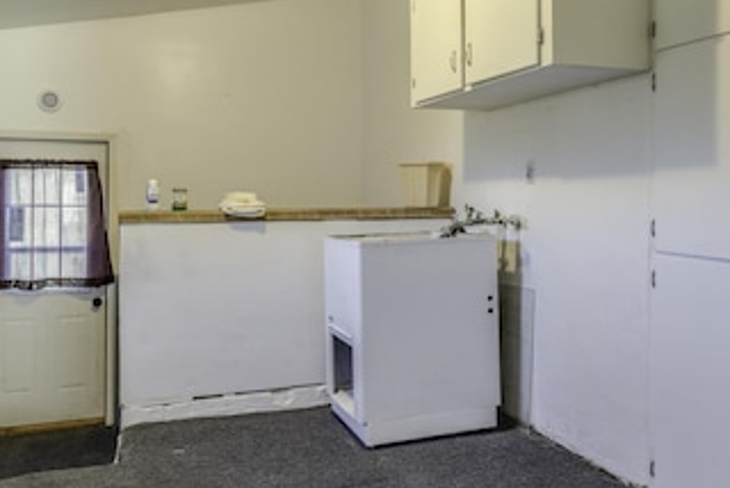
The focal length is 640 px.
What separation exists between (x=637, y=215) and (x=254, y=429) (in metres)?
2.05

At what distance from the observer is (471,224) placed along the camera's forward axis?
3545 millimetres

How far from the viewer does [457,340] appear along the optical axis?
3.13 metres

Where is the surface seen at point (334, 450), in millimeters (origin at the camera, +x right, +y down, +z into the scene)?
(-153, 945, 2990)

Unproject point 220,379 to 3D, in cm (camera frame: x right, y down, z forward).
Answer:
(-80, 73, 347)

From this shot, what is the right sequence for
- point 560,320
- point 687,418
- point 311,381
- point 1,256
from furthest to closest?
point 1,256 > point 311,381 > point 560,320 > point 687,418

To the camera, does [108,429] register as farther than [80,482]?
Yes

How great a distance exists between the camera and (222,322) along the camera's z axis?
346cm

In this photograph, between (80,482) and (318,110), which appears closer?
(80,482)

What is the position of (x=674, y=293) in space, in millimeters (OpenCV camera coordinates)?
(1117, 173, 2416)

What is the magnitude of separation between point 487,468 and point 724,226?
1.35 meters

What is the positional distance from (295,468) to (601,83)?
207 centimetres

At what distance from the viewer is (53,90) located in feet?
14.7

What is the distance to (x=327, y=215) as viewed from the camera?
3616 mm

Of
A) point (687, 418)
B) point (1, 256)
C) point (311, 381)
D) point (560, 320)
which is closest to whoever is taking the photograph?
point (687, 418)

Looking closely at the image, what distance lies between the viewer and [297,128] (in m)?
5.01

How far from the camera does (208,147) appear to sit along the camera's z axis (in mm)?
4808

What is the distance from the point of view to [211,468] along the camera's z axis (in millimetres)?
2785

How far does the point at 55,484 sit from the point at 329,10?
388 cm

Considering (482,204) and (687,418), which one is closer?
(687,418)

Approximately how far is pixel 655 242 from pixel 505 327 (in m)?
1.13

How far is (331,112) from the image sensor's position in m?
5.08

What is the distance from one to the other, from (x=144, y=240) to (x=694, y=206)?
2.51 m
